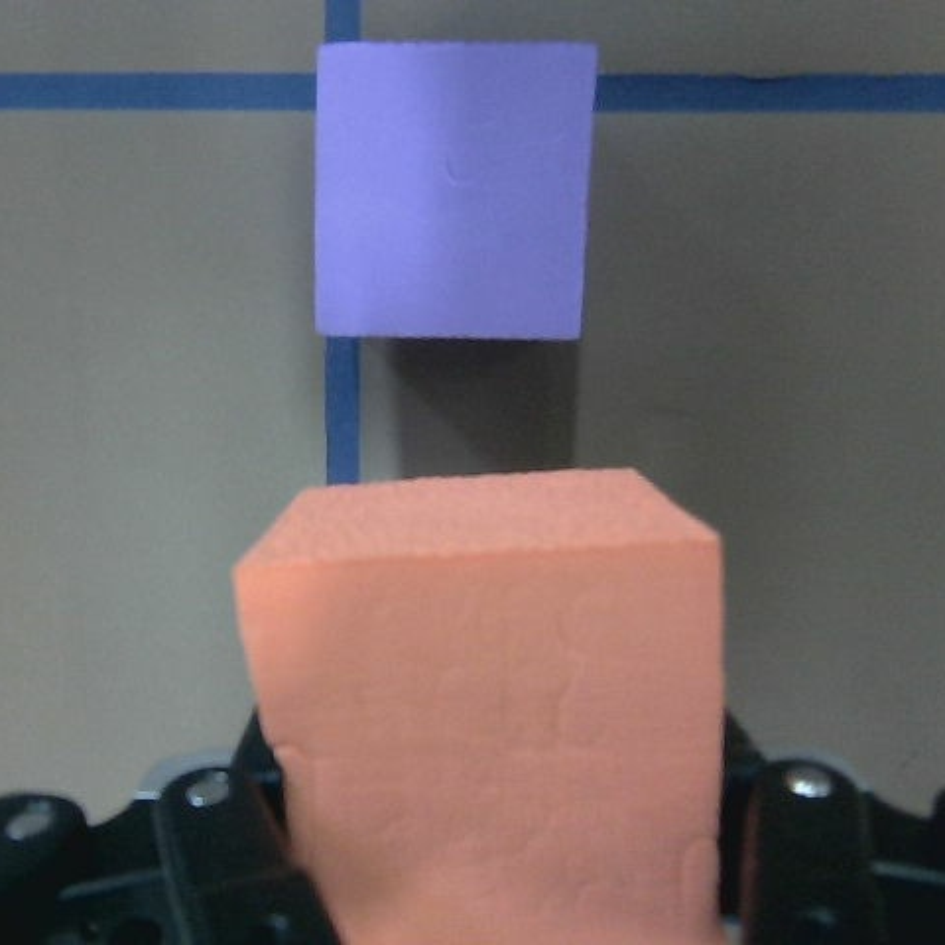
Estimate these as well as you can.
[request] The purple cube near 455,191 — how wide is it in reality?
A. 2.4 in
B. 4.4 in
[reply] A
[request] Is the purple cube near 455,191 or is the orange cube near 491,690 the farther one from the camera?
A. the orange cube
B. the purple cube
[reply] B
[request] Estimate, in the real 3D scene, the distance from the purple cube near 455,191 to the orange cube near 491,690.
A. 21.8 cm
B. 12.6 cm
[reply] B
